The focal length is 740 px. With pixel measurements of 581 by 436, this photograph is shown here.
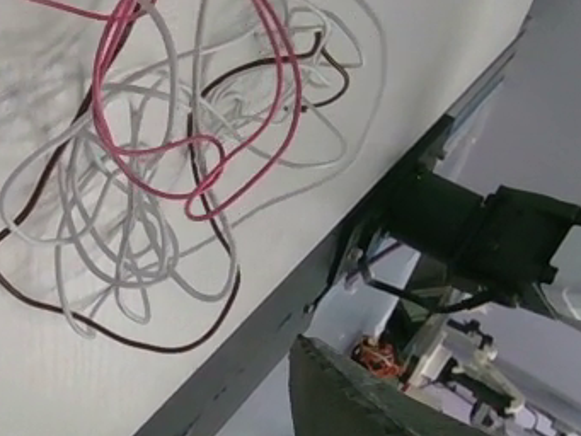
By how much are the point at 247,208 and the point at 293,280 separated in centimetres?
16.1

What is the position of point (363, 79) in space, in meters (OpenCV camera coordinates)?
(0.036, -0.072, 0.409)

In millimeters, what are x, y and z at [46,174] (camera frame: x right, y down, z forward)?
(-66, -12, 193)

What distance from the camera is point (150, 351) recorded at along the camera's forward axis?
324mm

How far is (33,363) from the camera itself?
236 millimetres

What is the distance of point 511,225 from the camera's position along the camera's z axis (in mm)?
601

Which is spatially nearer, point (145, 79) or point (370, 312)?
point (145, 79)

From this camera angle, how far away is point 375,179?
0.56 metres

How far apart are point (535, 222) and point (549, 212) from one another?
12 millimetres

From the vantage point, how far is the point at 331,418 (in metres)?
0.12

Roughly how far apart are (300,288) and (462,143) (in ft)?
1.21

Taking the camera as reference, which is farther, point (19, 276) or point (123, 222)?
point (123, 222)

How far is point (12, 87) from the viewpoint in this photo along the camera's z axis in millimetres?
164

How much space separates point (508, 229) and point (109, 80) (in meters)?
0.46

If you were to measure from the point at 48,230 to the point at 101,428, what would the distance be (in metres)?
0.15

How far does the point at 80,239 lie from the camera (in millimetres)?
226

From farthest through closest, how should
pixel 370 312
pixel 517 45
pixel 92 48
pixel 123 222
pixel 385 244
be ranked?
pixel 370 312 → pixel 517 45 → pixel 385 244 → pixel 123 222 → pixel 92 48

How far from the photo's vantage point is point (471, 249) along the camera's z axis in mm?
606

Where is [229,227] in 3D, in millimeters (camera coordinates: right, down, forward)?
(-29, 4, 337)

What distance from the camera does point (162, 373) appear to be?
35.9 cm

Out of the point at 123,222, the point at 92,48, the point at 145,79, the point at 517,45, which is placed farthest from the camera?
the point at 517,45

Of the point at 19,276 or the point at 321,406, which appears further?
the point at 19,276

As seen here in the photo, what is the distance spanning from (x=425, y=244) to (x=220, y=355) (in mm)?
244
